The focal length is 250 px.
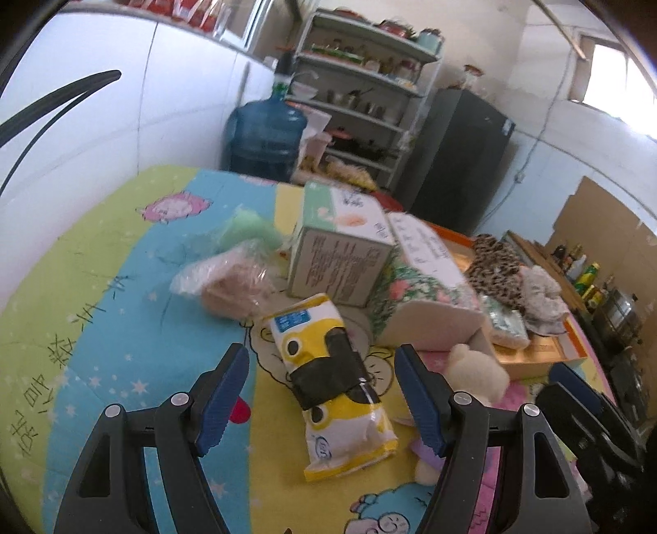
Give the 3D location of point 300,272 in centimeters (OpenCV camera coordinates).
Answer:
(-1.7, -0.6, 18.3)

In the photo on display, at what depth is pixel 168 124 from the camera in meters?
0.35

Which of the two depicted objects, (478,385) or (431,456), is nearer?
(431,456)

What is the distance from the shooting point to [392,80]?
1398 mm

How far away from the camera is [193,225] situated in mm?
233

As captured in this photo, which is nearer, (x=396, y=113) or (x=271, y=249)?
(x=271, y=249)

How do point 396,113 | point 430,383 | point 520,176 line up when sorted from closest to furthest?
point 430,383
point 520,176
point 396,113

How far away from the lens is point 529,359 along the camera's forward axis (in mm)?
223

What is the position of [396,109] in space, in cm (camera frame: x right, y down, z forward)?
(62.7, -148.6, 176.2)

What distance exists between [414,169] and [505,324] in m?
2.01

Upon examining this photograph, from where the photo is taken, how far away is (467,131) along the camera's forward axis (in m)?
1.42

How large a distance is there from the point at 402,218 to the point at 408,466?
0.21m

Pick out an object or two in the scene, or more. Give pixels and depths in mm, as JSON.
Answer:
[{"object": "bear", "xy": [476, 370], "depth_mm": 140}, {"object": "yellow tissue pack", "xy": [333, 378], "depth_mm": 125}]

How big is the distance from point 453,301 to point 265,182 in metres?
0.31

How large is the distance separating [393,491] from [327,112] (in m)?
2.25

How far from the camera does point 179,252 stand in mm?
200

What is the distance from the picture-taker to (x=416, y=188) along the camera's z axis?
1.80 m

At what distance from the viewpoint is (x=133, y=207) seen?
0.23 m
